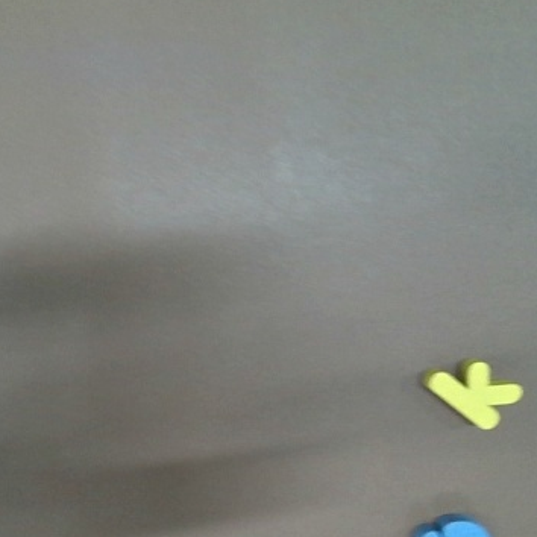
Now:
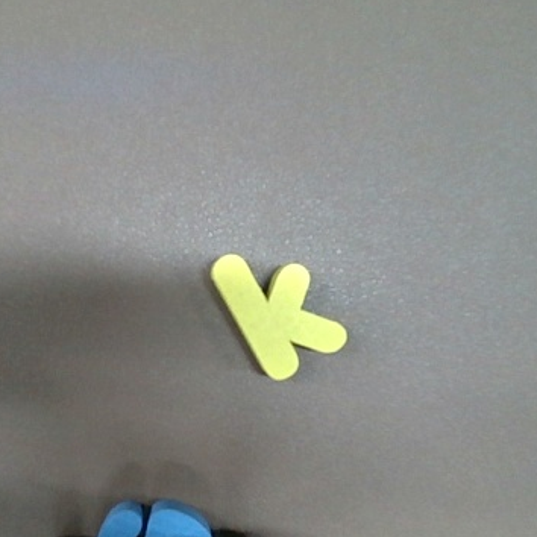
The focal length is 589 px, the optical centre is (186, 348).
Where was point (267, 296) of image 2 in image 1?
[468, 387]
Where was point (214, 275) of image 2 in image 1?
[430, 385]
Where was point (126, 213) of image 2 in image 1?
[362, 370]
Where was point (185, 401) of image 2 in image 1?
[435, 458]
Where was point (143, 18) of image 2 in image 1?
[330, 258]
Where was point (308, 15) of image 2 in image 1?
[426, 212]
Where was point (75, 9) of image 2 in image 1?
[289, 270]
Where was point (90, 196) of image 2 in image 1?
[338, 369]
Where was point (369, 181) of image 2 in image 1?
[498, 290]
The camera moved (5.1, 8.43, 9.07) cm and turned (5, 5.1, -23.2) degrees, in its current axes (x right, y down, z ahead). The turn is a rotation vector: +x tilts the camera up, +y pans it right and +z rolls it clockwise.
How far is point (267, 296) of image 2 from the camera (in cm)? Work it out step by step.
Same point in image 1: (468, 387)
Lens distortion: small
Corrected for the turn = (468, 387) rotated by (-5, -5.1, 23.2) degrees = (365, 532)
Parallax in y = 532 − 296 = 236 px
Pixels from centre = 532 − 348 = 184 px
Depth = (focal length × move down − pixels from centre × move ahead) ÷ parallax = (589 × 8.43 − 184 × 9.07) ÷ 236 = (4965.27 − 1668.88) ÷ 236 = 3296.39 ÷ 236 = 14.0 cm
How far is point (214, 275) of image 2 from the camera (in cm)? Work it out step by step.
Same point in image 1: (430, 385)
Lens distortion: small
Corrected for the turn = (430, 385) rotated by (-5, -5.1, 23.2) degrees = (332, 516)
Parallax in y = 516 − 275 = 241 px
Pixels from centre = 516 − 348 = 168 px
Depth = (focal length × move down − pixels from centre × move ahead) ÷ parallax = (589 × 8.43 − 168 × 9.07) ÷ 241 = (4965.27 − 1523.76) ÷ 241 = 3441.51 ÷ 241 = 14.3 cm
